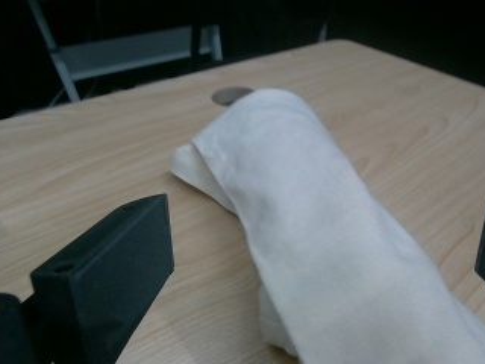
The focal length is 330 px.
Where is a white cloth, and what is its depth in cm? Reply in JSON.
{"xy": [367, 307], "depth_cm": 11.9}
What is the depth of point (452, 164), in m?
0.267
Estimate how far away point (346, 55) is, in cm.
46.4
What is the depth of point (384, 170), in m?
0.260
